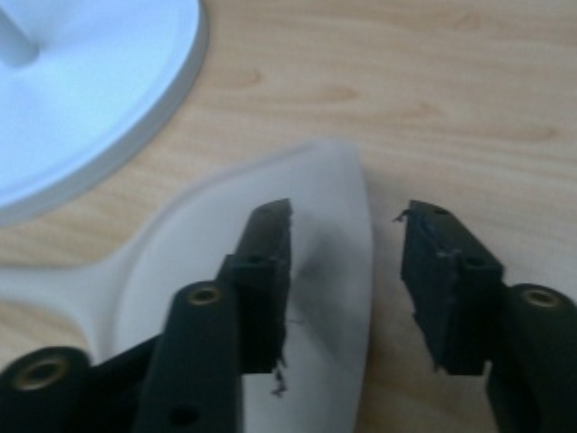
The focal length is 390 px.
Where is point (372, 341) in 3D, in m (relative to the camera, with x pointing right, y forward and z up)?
(0.026, 0.118, -0.038)

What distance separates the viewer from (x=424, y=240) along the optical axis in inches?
3.44

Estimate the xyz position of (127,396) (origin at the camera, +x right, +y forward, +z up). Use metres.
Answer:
(-0.026, 0.064, -0.029)

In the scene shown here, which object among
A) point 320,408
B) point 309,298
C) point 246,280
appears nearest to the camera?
point 246,280

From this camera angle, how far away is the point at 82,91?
20.5 centimetres

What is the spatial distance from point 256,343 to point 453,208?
100 mm

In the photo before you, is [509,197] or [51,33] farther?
[51,33]

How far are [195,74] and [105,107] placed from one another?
4.7 cm

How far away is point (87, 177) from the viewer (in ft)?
0.60

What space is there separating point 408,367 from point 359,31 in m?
0.16

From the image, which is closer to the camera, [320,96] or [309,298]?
[309,298]

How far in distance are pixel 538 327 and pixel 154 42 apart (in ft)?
0.72

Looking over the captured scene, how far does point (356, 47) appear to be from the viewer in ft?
0.64

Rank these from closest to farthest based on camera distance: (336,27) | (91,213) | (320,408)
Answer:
(320,408)
(91,213)
(336,27)

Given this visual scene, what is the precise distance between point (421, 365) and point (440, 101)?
0.368 feet

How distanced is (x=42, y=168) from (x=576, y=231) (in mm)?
221

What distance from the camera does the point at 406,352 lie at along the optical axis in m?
0.13

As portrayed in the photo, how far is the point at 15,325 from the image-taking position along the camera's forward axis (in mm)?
161

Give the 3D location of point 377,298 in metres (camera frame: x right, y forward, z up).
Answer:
(0.028, 0.123, -0.026)

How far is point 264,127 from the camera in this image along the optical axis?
183 millimetres

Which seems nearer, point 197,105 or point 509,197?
point 509,197

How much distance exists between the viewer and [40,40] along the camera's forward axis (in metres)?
0.24

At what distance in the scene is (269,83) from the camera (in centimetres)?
19.6
